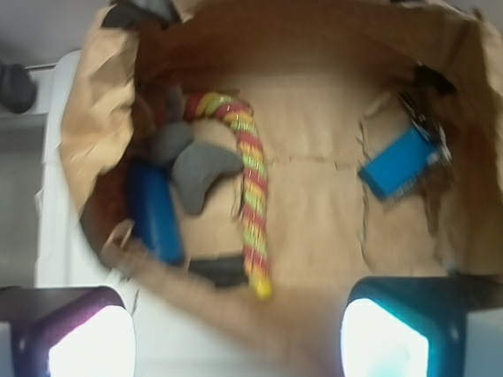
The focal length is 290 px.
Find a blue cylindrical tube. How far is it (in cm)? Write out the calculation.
Pixel: (150, 207)
Edges: (132, 218), (173, 209)
Span in pixels = √((173 - 132)² + (218 - 209)²) = 42 px
Actual span ≈ 2.9 cm
Depth = focal length × actual span / span in pixels = 290 × 2.9 / 42 = 20.0 cm
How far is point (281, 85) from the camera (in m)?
0.24
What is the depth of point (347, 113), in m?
0.24
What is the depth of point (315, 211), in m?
0.23
